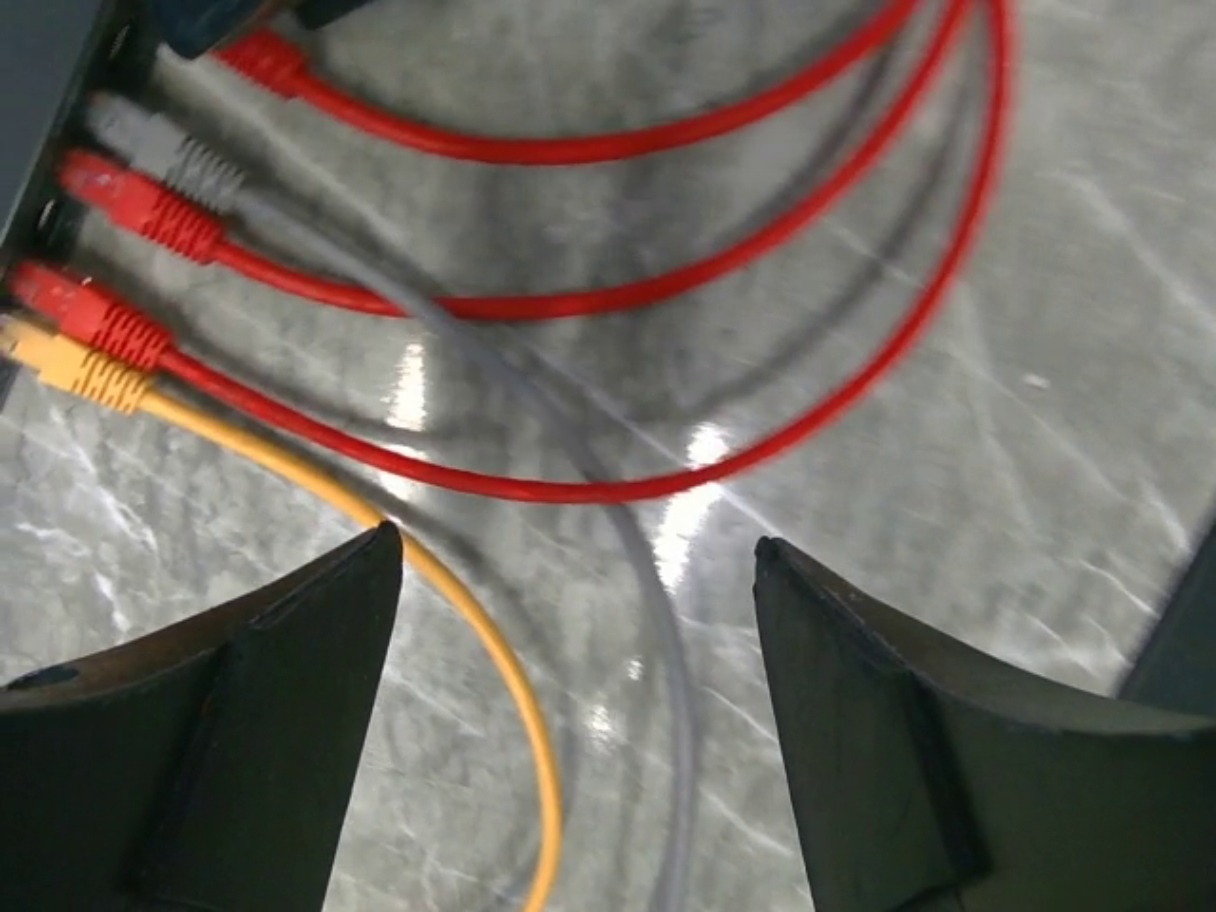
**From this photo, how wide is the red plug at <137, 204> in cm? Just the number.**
1.3

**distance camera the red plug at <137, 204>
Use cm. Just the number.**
17.0

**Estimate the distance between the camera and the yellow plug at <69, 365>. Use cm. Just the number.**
17.9

